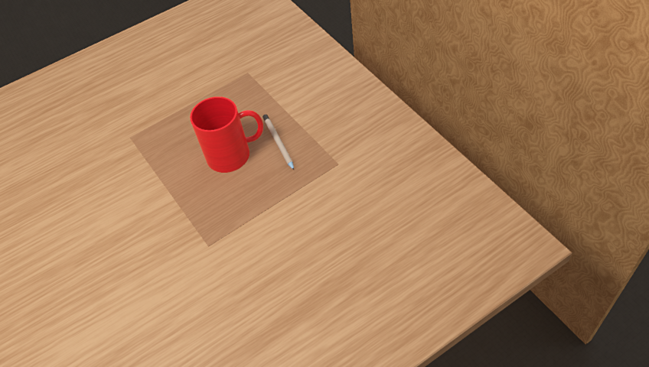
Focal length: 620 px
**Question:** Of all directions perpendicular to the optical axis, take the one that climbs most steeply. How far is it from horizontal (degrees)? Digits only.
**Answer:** 37

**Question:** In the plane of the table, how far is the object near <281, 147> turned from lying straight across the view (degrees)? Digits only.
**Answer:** 66

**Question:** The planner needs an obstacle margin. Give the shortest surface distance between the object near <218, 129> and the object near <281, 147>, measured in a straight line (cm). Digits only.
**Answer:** 3

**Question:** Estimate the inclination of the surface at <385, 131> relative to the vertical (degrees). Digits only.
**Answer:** 90

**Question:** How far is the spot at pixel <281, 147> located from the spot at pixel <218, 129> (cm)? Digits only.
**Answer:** 14

